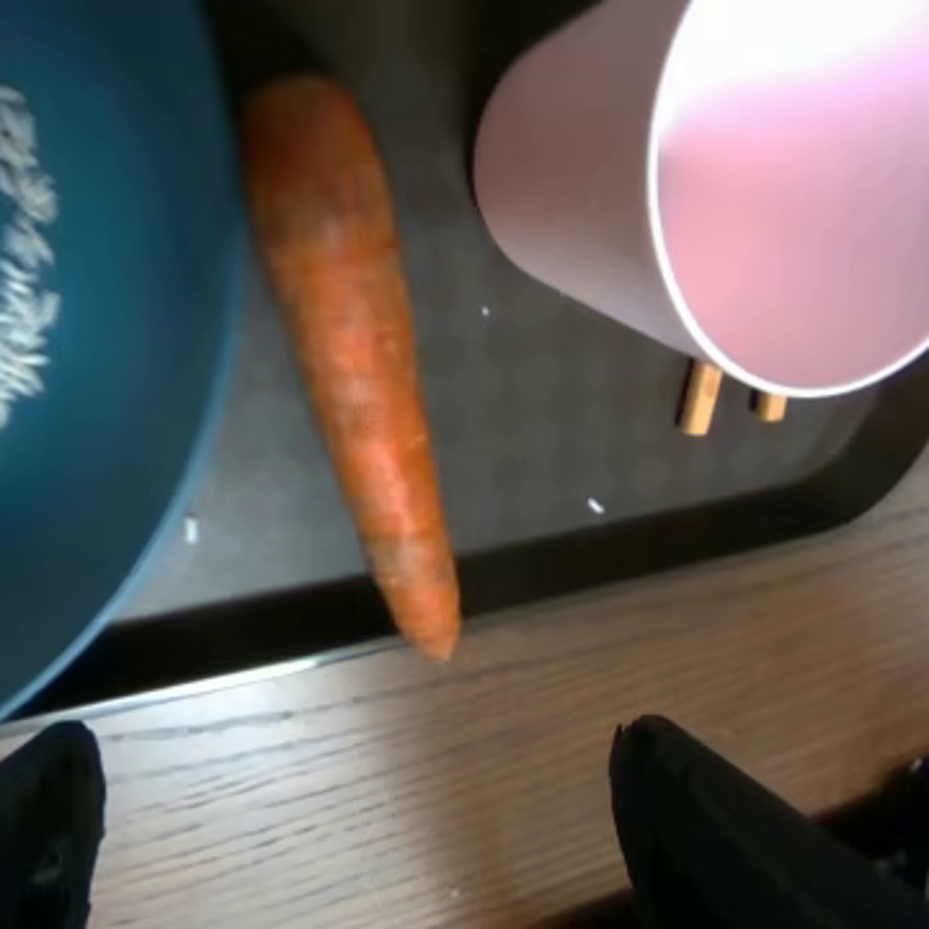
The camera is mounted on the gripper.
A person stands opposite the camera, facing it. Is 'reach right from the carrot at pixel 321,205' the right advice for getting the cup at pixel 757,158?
no

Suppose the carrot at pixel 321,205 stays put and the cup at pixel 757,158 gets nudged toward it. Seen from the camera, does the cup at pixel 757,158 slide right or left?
left

